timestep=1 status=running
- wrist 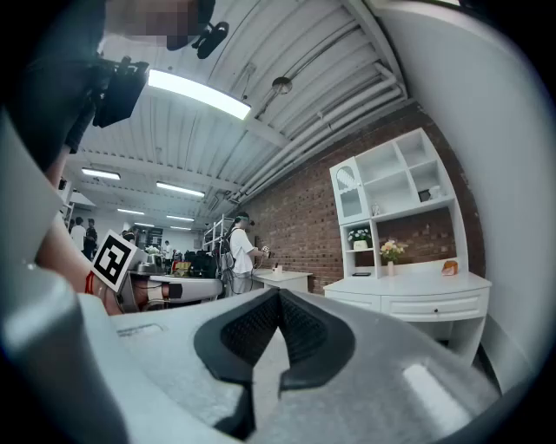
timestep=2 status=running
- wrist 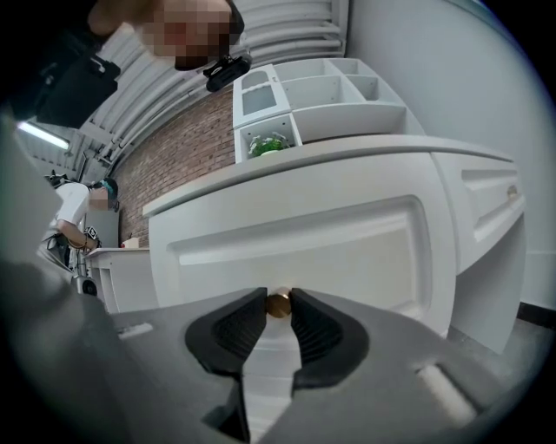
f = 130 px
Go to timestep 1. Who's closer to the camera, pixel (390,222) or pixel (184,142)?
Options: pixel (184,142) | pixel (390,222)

pixel (390,222)

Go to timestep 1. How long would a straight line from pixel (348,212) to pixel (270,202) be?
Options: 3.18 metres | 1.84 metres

1.84 metres

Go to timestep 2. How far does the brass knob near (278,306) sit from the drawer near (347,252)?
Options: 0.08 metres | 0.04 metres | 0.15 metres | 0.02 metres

0.08 metres

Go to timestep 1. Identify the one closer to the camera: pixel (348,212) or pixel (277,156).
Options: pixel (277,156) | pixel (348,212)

pixel (348,212)

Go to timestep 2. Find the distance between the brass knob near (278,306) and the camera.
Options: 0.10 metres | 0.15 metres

0.10 metres

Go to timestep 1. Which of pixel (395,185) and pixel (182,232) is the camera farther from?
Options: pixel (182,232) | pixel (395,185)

pixel (182,232)

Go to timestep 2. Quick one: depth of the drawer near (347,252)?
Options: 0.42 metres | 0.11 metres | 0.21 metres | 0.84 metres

0.11 metres

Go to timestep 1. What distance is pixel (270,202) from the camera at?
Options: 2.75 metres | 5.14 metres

2.75 metres

